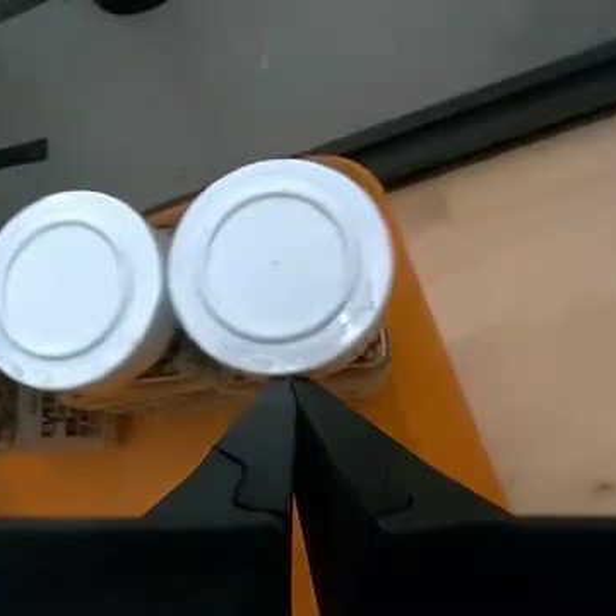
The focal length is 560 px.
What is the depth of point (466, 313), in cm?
20.2
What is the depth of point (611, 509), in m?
0.18
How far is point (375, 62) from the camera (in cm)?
113.0
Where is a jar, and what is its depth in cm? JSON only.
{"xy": [74, 317], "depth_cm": 11.5}
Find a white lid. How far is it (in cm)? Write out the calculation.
Position in the image: (283, 262)
Endpoints: (168, 266), (392, 266)
Apparent span = 392 - 168 = 224 px
Physical span ≈ 4.4 cm
Depth = focal length * physical span / apparent span = 560 * 4.4 / 224 = 11.0 cm
